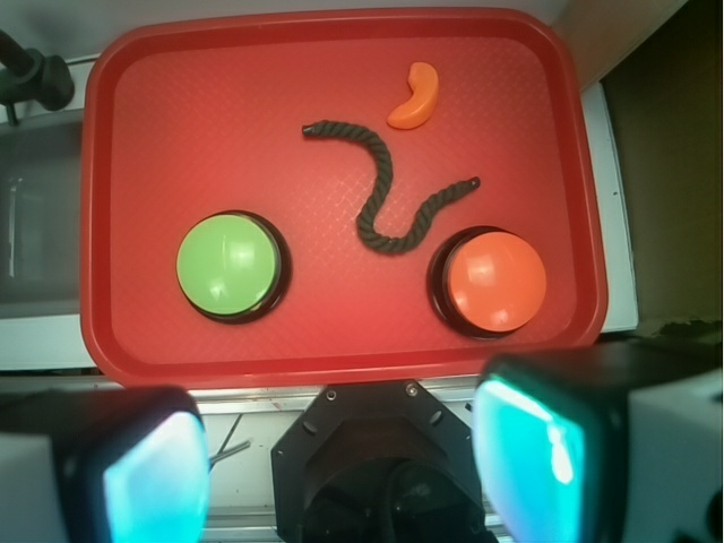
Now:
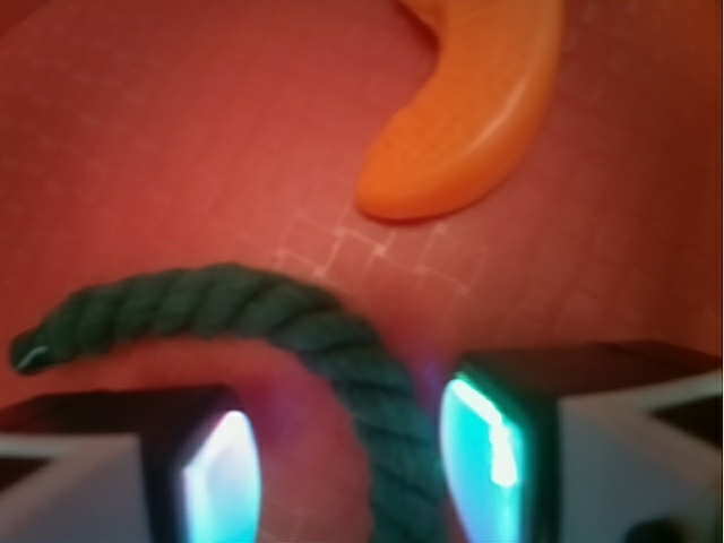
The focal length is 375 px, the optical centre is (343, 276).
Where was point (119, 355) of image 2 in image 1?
[319, 142]
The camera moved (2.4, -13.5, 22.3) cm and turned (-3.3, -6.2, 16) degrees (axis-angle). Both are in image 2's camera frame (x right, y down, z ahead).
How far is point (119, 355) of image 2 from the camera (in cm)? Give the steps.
Match in image 1: (319, 142)
Lens distortion: too large to triangulate
Depth ~ 7.1 cm
